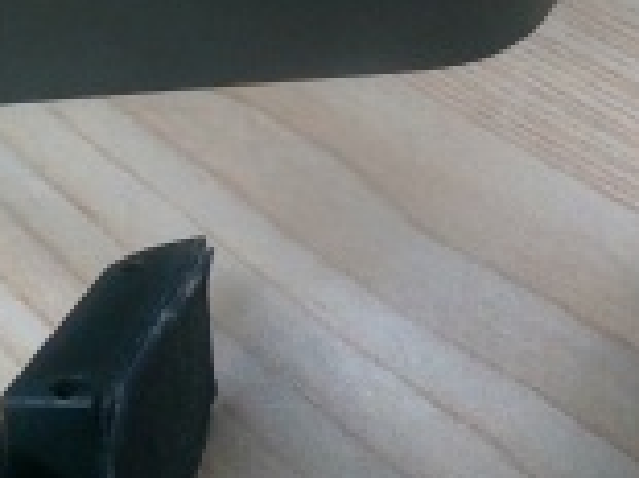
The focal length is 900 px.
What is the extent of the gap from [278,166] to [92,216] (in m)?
0.026

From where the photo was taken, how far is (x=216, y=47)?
129mm

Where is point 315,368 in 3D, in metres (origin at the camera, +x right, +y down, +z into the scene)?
(0.000, 0.016, 0.111)

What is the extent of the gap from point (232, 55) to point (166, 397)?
0.066 meters

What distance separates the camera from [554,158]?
0.415ft

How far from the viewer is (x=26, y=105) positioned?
0.136 metres

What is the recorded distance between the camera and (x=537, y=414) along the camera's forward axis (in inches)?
4.20

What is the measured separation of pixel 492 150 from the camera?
0.419 feet

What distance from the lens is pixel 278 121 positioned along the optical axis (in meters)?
0.132

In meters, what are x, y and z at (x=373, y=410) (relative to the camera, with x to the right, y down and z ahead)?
(0.007, 0.021, 0.108)

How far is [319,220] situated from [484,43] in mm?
38

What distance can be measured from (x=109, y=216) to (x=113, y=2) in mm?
29

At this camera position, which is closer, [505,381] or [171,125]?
[505,381]

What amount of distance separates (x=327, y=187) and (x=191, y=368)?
46 millimetres

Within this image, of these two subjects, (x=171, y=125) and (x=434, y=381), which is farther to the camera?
(x=171, y=125)

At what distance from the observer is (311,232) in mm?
122

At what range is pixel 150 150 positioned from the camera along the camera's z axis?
0.428ft

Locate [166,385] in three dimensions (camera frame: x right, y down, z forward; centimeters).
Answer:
(-1.3, 1.3, 7.9)

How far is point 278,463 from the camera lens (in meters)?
0.105
